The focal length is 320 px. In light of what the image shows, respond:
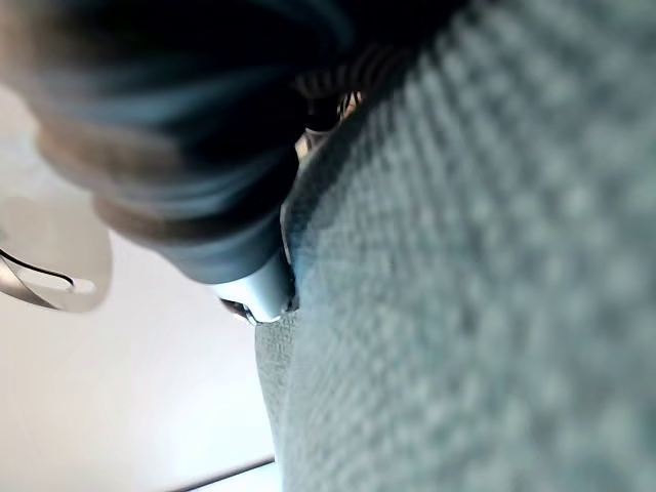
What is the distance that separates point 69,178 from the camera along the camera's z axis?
66 millimetres

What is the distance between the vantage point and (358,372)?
0.061m

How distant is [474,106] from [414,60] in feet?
0.049

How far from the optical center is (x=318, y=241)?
0.255ft

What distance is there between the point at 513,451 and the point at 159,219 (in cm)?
6.9

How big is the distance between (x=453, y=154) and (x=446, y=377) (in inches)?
1.20

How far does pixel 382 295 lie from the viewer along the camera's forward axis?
0.186 ft

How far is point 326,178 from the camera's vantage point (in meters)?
0.072

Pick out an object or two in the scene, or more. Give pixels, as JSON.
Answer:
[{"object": "cloth", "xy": [482, 288]}]

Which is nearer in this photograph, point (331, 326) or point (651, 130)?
point (651, 130)

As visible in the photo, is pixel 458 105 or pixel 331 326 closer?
pixel 458 105

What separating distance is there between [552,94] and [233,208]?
2.09 inches

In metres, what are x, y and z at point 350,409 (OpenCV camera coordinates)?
(0.007, 0.028, 0.061)

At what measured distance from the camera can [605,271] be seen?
41 millimetres

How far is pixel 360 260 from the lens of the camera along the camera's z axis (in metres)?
0.063

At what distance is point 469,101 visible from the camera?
4.3cm

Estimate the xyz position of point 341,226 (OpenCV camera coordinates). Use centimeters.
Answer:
(0.6, -0.8, 6.8)
